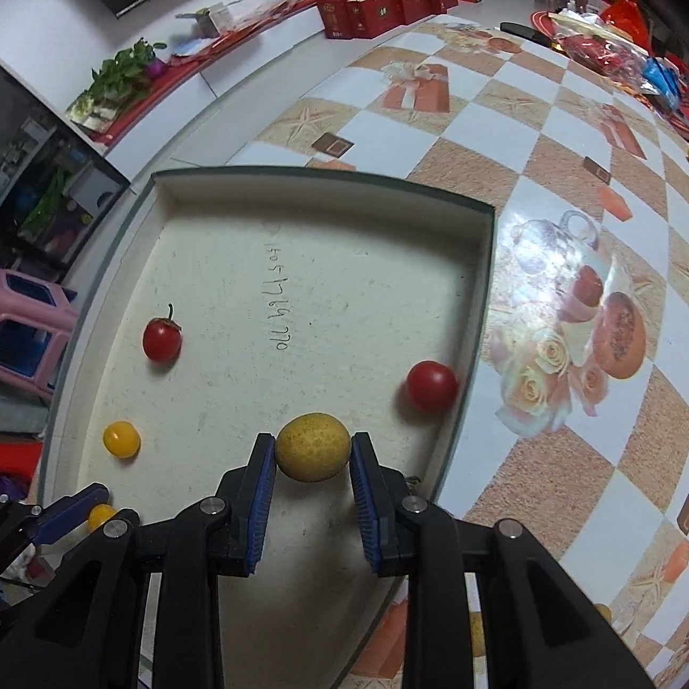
deeper of the shallow white box and the tan longan: the shallow white box
camera depth of the yellow tomato at (121, 438): 155 mm
the tan longan grasp width: 27 mm
direct distance the tan longan at (313, 448)–the stemmed red tomato at (161, 339): 103 mm
the shallow white box at (319, 177) ↔ the yellow tomato at (121, 438) distance: 174 mm
camera-to-stemmed red tomato at (161, 339) distance: 158 mm
